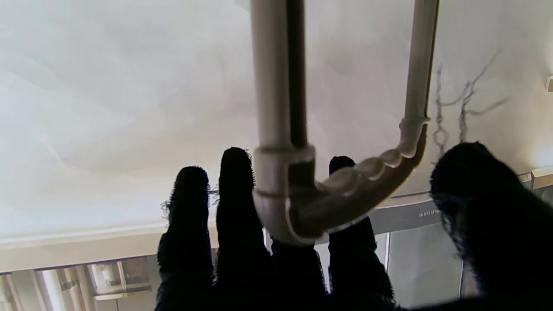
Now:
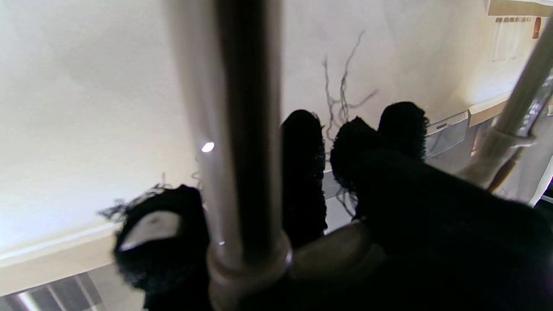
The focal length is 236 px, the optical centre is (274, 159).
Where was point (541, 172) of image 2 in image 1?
out of view
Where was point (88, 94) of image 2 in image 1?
[251, 127]
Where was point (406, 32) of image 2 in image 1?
[470, 102]
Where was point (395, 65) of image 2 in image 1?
[459, 127]
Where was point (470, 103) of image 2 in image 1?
[533, 167]
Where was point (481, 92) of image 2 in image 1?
[543, 158]
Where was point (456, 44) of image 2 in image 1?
[517, 113]
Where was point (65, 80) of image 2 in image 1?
[241, 118]
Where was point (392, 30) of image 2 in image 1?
[457, 99]
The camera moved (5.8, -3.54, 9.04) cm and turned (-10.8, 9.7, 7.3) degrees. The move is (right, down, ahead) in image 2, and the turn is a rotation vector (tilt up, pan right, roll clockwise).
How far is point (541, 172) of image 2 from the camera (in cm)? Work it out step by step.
Match in image 1: out of view, so can't triangulate
Depth by eye ≈ 80.2 cm
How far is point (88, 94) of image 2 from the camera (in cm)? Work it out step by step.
Match in image 1: (251, 127)
Lens distortion: small
With the camera's turn undone = (251, 127) rotated by (10.8, -9.7, -7.3) degrees = (200, 84)
Parallax in x = 200 - 88 = 112 px
Pixels from centre = 200 - 274 = -74 px
Depth = (focal length · move right - pixels from centre · move ahead) / parallax = (236 · 5.8 - (-74) · 9.04) / 112 = (1368.8 - (-668.96)) / 112 = 2037.76 / 112 = 18.2 cm
